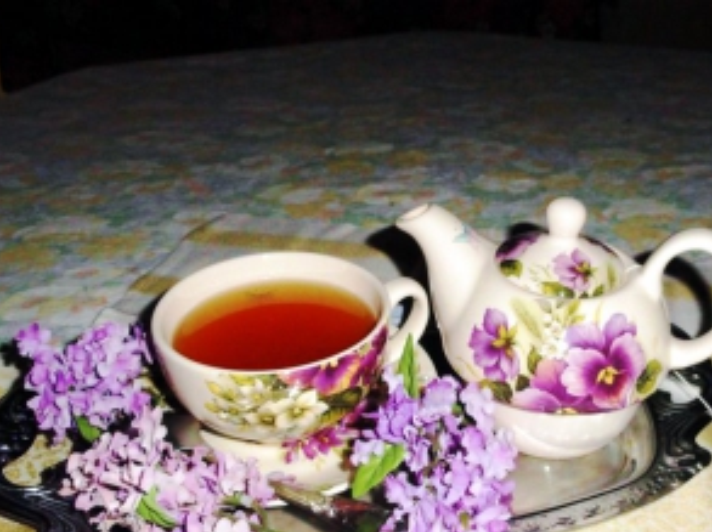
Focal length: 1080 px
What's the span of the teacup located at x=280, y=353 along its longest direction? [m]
0.126m
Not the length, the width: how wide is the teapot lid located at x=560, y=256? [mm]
59mm
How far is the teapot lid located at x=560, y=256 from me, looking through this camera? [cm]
50.3cm
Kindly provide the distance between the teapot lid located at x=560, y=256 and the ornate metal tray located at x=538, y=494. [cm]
11.1cm
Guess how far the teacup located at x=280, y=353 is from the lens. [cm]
51.9cm
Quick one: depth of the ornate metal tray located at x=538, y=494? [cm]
50.2cm
